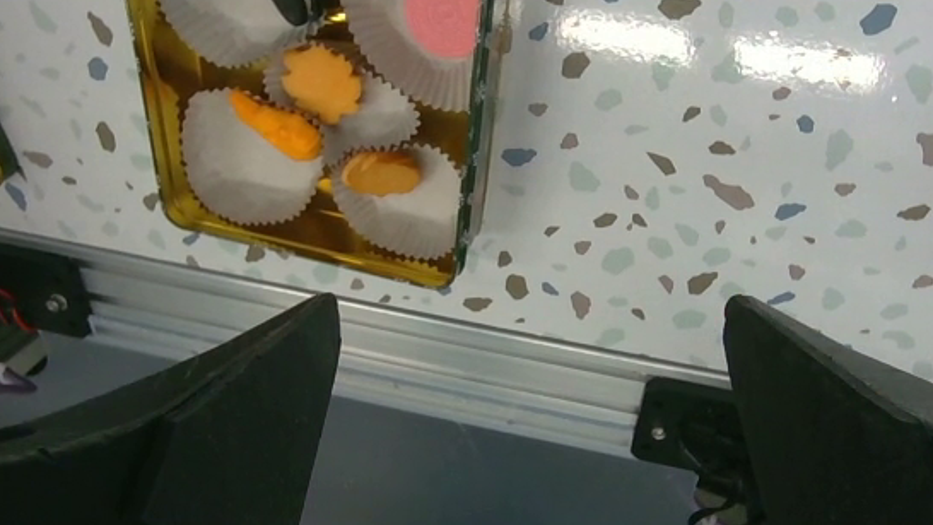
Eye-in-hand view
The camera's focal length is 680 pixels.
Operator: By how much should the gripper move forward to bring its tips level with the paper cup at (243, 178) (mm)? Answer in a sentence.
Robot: I'd say 197mm.
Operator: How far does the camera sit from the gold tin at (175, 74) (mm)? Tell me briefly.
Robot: Roughly 350mm from the viewpoint.
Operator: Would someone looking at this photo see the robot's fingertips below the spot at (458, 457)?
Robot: No.
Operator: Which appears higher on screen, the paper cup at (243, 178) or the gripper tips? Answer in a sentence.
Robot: In the shot, the paper cup at (243, 178) appears higher than the gripper tips.
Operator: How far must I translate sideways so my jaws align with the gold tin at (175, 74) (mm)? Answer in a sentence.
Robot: It's 188mm to the left.
